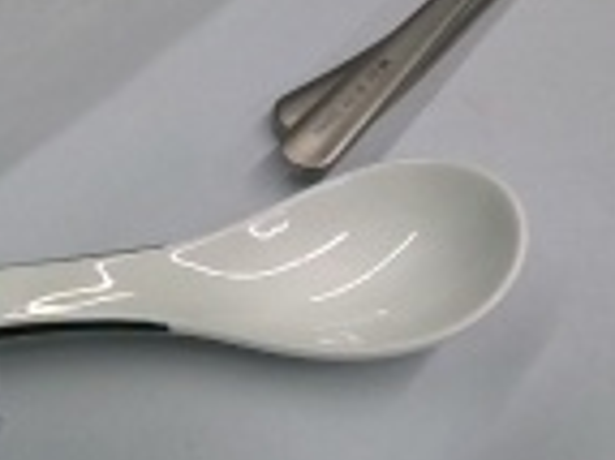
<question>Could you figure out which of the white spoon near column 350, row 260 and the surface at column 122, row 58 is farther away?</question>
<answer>The surface at column 122, row 58.</answer>
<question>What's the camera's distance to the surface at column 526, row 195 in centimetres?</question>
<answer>~21.1 cm.</answer>
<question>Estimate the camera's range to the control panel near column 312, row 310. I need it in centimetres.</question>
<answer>This image doesn't seem to have a control panel in it.</answer>
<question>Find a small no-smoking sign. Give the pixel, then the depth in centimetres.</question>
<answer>I can't tell, because I don't see any small no-smoking sign.</answer>
